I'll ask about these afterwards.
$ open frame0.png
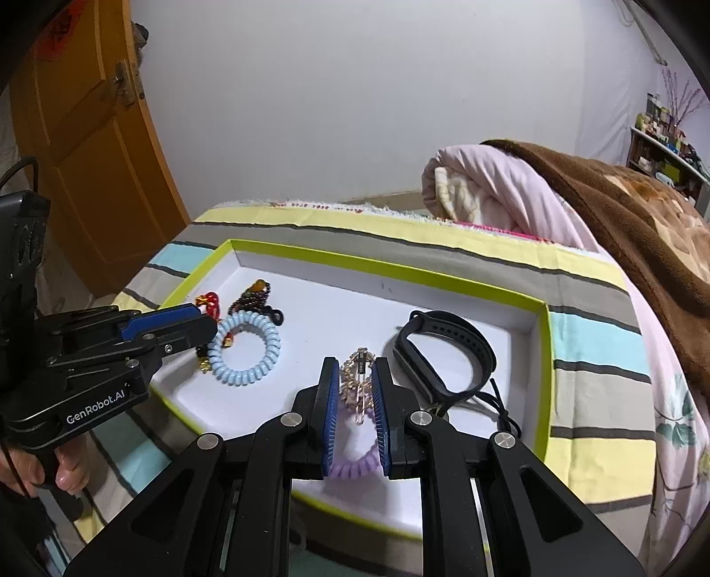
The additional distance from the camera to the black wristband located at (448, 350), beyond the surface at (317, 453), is 4 inches.
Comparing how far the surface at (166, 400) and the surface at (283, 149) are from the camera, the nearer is the surface at (166, 400).
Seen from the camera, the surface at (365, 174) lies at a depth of 45 inches.
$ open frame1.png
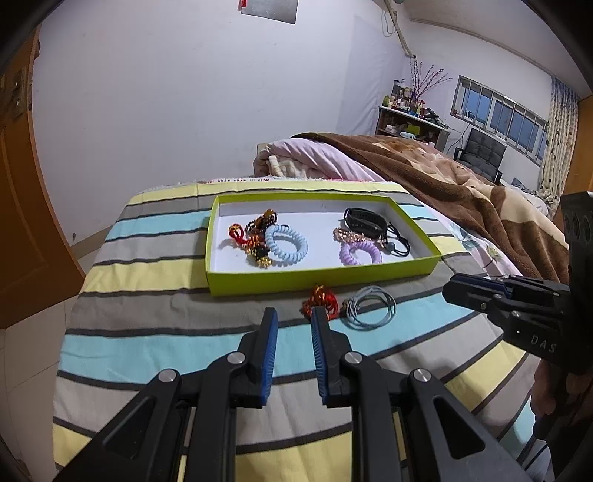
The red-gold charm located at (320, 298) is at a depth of 8 inches.
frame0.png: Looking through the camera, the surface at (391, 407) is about 3 inches away.
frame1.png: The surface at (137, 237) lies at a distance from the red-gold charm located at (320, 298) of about 10 inches.
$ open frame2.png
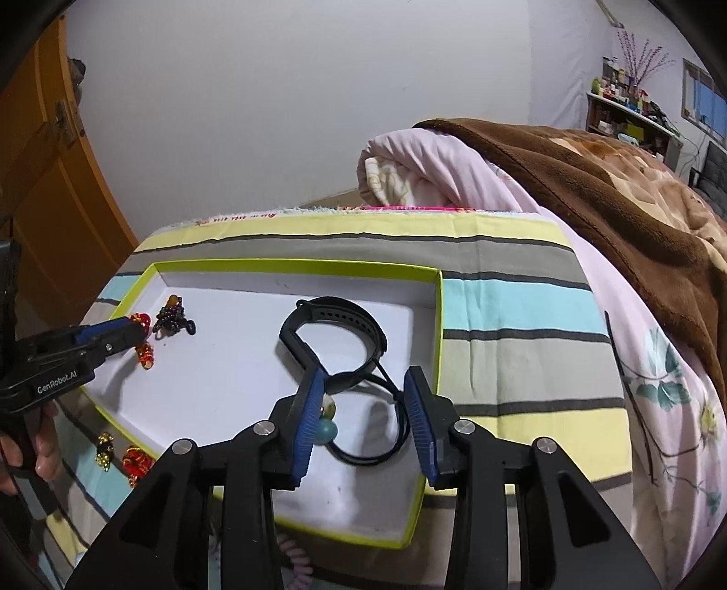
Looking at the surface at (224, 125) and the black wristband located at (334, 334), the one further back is the surface at (224, 125).
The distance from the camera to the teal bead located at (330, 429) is 5 inches.
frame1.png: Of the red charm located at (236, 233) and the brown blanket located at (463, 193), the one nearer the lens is the red charm.
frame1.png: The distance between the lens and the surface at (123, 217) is 11 inches.
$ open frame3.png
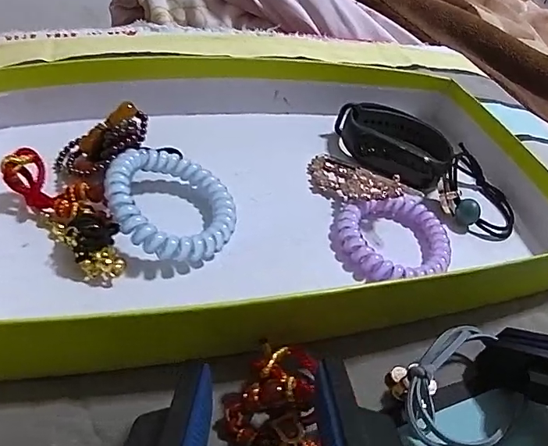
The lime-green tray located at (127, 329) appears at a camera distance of 5 inches.
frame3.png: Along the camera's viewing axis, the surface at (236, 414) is 5 inches out.
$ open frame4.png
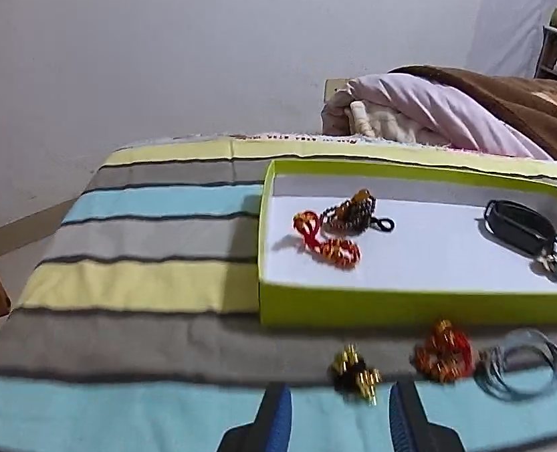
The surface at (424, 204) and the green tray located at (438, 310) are 6 inches apart.
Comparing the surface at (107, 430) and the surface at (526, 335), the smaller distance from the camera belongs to the surface at (107, 430).
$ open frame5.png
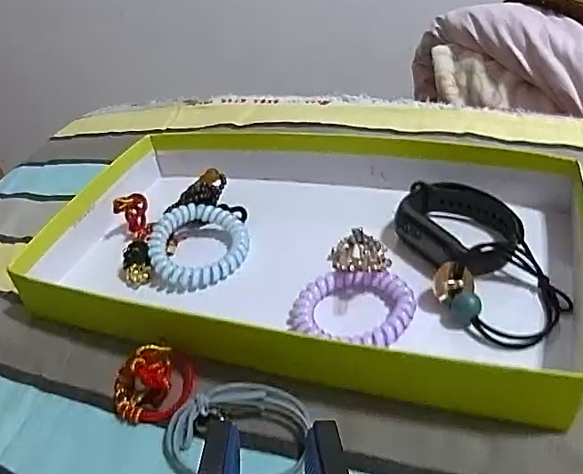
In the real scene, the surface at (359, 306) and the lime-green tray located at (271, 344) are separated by 2 inches, point to point.
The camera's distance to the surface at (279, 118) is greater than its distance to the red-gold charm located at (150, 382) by 8 inches.
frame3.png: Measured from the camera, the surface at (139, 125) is 8 inches away.
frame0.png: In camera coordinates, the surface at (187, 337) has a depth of 5 inches.
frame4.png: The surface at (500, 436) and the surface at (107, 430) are 8 inches apart.
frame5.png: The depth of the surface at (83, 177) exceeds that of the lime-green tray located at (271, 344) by 8 inches.
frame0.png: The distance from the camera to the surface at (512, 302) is 6 inches.
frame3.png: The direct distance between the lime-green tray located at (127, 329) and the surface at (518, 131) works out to 13 inches.
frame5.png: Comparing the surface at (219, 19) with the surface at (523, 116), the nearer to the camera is the surface at (523, 116).
